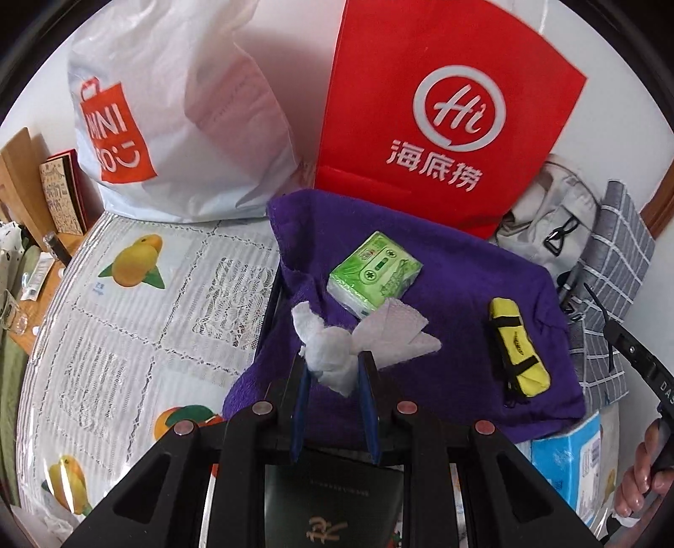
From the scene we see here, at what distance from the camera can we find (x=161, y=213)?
0.212 meters

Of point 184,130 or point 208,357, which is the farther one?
point 208,357

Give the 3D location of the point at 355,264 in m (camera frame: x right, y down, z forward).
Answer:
(0.018, -0.022, 0.205)

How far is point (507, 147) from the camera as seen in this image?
175mm

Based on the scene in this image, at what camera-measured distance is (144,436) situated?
0.134m

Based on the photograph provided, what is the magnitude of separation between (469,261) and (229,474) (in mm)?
293

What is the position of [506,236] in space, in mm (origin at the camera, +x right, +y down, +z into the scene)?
(248, -81, 302)

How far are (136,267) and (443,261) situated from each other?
12.56 inches

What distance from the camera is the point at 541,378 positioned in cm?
18.3

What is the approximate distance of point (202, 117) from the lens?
0.411 feet

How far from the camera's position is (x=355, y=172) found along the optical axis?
9.49 inches

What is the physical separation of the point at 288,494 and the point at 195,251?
216 millimetres

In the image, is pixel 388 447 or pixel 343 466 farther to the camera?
pixel 343 466

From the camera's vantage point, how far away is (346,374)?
11.7 cm

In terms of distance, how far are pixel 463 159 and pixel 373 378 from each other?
0.220 metres

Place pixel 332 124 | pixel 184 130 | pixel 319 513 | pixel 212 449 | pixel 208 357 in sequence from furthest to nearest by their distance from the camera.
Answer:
pixel 332 124 > pixel 208 357 > pixel 184 130 > pixel 319 513 > pixel 212 449

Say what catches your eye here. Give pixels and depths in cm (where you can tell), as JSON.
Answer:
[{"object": "crumpled white paper tissue", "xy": [333, 358], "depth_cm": 11.5}, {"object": "spread-out purple plush towel", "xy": [442, 304], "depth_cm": 24.0}, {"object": "cassette", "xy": [373, 268], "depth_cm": 20.4}, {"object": "light blue printed package", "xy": [565, 468]}, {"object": "orange logo", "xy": [132, 149], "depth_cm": 12.6}]

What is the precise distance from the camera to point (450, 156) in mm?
201
